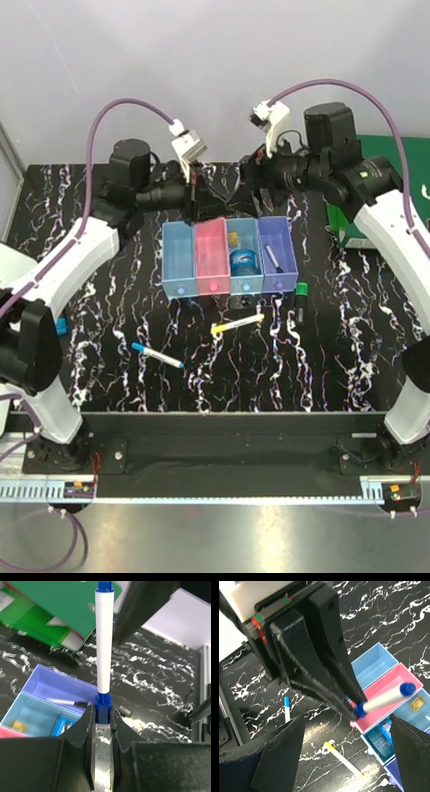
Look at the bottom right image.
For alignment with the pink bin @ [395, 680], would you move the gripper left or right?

Right.

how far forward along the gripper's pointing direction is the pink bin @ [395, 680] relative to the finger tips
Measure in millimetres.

254 millimetres.

